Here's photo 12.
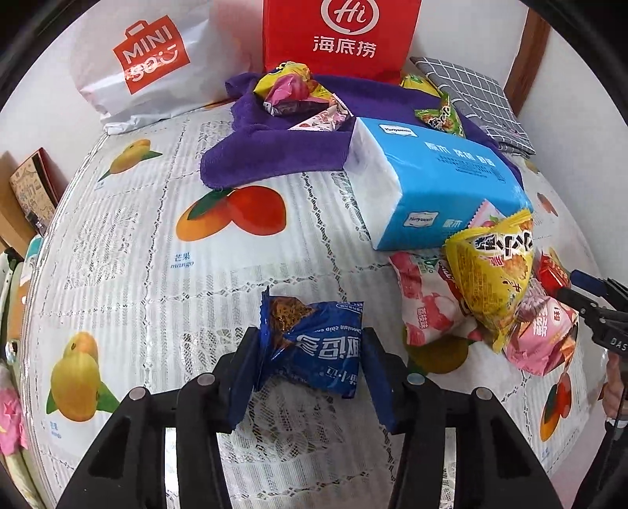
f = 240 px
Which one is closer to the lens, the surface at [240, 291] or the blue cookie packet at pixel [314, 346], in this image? the blue cookie packet at pixel [314, 346]
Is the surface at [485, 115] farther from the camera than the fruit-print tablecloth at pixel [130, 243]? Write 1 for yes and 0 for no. 1
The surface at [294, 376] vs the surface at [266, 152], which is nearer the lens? the surface at [294, 376]
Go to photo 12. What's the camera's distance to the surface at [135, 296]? 12.7 centimeters
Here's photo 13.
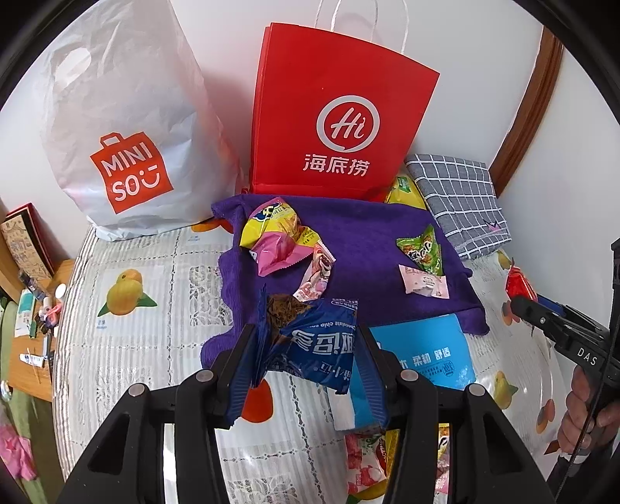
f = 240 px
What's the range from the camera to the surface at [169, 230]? 30.2 centimeters
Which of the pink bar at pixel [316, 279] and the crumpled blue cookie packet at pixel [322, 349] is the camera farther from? the pink bar
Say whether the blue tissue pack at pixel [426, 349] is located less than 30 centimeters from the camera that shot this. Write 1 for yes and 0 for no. 1
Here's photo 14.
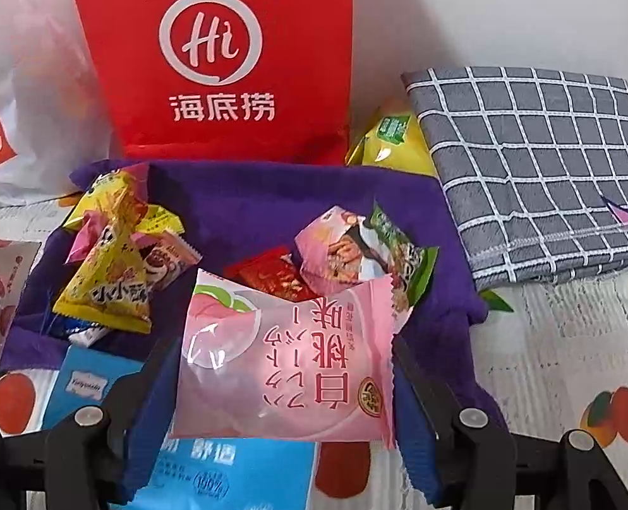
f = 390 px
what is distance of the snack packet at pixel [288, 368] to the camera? 10.2 centimeters
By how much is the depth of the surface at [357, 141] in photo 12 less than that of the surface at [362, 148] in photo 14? 20.3 centimeters
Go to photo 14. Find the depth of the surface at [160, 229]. 30.7 centimeters
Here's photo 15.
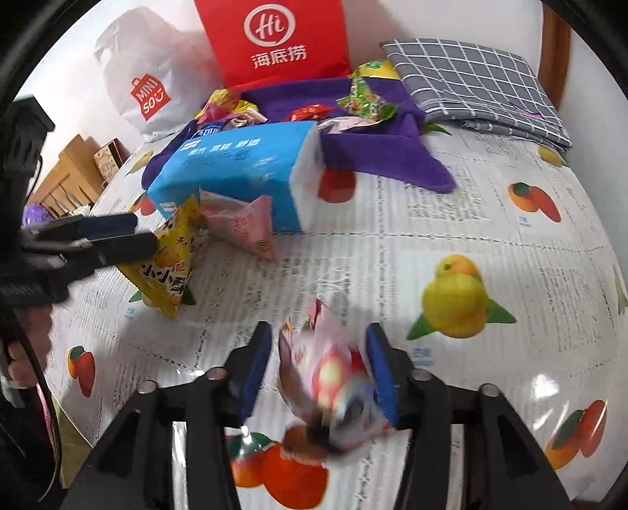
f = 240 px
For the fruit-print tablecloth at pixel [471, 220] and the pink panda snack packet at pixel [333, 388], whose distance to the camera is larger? the fruit-print tablecloth
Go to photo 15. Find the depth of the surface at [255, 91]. 33.7 centimeters
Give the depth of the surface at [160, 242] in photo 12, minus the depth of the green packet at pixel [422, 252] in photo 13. -17.3 centimeters
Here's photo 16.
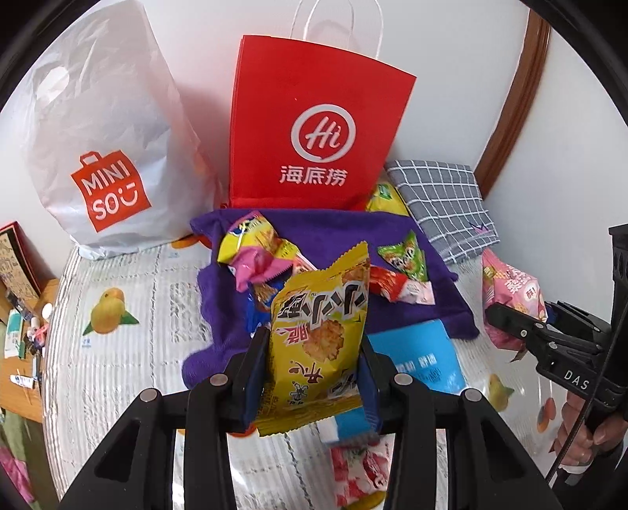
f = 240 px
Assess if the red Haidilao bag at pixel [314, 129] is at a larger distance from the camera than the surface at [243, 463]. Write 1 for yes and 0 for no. 1
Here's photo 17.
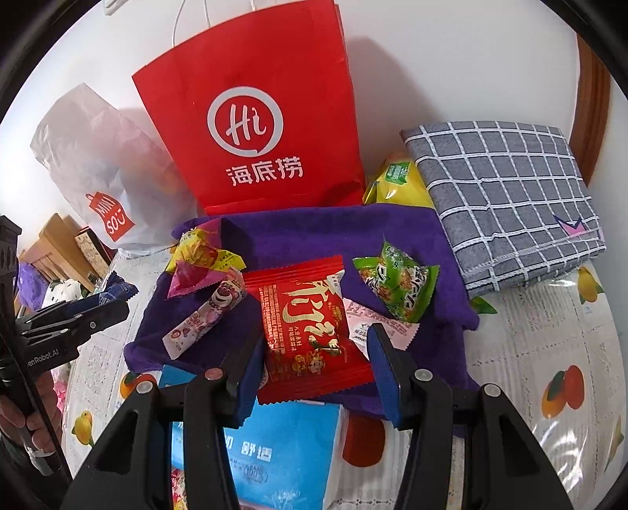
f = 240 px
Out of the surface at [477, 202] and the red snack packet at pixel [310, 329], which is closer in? the red snack packet at pixel [310, 329]
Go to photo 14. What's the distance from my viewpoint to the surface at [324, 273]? 25.1 centimeters
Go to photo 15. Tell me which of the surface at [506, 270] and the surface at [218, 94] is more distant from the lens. the surface at [218, 94]
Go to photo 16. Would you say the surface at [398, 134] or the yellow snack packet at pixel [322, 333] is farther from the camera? the surface at [398, 134]
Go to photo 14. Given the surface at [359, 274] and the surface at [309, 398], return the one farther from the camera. the surface at [359, 274]
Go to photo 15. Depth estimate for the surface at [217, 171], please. 16.4 centimeters
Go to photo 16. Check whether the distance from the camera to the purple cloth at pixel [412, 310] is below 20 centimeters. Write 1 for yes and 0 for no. 0
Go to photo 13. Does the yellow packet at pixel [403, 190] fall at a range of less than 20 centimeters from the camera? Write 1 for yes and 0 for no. 0
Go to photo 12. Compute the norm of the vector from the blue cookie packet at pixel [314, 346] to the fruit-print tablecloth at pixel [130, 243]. 15.4 centimeters
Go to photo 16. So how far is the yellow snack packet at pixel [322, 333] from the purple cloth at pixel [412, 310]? 25.8 centimeters
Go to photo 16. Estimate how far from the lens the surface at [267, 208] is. 33.3 centimeters
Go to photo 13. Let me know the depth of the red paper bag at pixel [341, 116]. 24.6 centimeters
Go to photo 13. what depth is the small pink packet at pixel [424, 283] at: 29.6 centimeters
